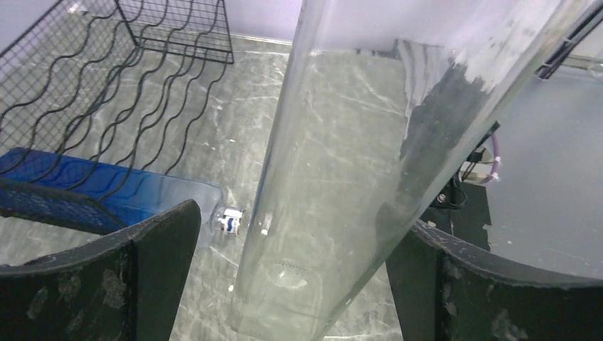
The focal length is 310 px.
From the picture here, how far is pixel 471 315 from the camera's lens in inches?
2.75

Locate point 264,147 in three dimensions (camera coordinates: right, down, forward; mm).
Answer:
(-58, -40, 490)

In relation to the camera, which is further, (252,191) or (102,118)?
(102,118)

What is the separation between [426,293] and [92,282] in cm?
9.1

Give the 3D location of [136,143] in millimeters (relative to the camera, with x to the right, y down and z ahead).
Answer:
(-256, -46, 477)

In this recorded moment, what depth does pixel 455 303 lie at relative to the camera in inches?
3.01

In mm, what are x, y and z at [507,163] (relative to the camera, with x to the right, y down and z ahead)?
(341, -14, 502)

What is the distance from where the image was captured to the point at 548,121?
1.835 feet

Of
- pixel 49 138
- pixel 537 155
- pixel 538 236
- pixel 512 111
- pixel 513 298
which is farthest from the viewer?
pixel 512 111

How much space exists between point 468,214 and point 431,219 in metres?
0.058

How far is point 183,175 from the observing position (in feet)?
1.491

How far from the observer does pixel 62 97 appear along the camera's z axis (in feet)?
1.699

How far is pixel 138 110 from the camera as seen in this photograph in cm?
51.4

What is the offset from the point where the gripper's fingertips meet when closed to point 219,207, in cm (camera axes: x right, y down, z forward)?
(-9.4, 2.6, 22.7)

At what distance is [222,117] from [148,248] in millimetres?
443

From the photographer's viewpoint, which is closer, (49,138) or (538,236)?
(538,236)

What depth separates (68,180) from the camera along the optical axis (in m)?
0.368

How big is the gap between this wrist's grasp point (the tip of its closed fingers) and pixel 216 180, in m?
0.327

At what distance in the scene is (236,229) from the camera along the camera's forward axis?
0.352 metres

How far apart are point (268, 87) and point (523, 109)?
1.574 ft

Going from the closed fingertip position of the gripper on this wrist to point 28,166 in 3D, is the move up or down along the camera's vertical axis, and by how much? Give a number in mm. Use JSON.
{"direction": "up", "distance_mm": 25}

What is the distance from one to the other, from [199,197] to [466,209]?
376mm

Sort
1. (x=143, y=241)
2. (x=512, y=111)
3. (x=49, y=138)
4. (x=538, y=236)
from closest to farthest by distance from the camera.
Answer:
(x=143, y=241) < (x=538, y=236) < (x=49, y=138) < (x=512, y=111)

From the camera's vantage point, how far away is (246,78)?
570 millimetres

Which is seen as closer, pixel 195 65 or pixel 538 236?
pixel 538 236

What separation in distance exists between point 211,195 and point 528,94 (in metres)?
0.623

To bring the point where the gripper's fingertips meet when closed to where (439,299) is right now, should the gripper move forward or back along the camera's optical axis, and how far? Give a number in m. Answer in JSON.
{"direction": "back", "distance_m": 0.064}
